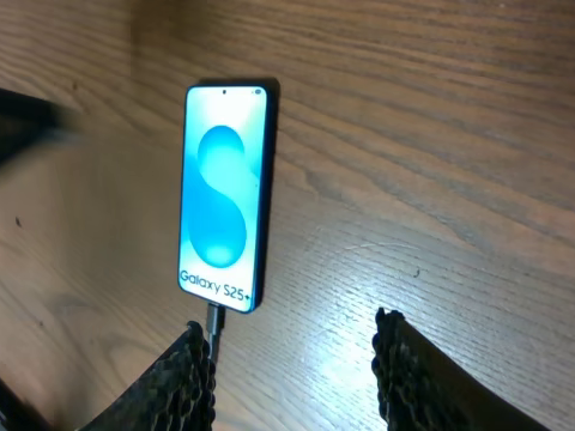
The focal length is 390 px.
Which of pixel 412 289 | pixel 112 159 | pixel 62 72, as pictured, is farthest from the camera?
pixel 62 72

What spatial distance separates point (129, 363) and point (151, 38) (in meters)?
0.29

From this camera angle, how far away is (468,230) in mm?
205

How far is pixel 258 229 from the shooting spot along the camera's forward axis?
0.26 m

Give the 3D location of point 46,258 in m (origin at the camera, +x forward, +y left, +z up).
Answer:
(0.417, 0.264, -0.046)

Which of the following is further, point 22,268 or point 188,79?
point 22,268

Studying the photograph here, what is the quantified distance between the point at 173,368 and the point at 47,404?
0.50m

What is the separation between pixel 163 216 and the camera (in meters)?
0.32

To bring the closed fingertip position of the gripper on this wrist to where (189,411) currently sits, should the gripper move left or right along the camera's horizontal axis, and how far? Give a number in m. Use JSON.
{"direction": "left", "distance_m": 0.017}

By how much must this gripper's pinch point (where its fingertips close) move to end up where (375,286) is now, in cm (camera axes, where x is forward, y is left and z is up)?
(13.9, -5.5, -0.8)

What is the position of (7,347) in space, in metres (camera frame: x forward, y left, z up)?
(0.485, 0.357, -0.169)

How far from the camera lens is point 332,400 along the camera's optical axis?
25.7 cm

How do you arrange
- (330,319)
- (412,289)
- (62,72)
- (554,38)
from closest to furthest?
(554,38), (412,289), (330,319), (62,72)

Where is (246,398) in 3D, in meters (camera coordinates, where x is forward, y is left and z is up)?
(0.294, 0.031, -0.138)

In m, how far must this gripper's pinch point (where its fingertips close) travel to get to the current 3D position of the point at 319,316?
0.16

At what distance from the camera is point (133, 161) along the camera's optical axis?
1.078 feet

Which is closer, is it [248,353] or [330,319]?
[330,319]

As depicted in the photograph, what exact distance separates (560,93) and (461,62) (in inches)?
1.84

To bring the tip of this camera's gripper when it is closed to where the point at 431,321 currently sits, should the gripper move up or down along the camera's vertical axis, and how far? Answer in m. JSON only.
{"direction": "down", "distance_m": 0.025}

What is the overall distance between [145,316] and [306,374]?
6.33 inches

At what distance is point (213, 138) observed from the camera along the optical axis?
273mm

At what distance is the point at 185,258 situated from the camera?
301 millimetres

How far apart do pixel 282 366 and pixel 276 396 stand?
0.03 m

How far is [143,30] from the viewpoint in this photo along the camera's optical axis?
1.008ft

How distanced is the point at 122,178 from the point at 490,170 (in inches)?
11.23

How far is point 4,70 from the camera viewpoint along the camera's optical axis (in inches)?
16.52

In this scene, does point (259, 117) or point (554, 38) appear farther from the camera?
point (259, 117)
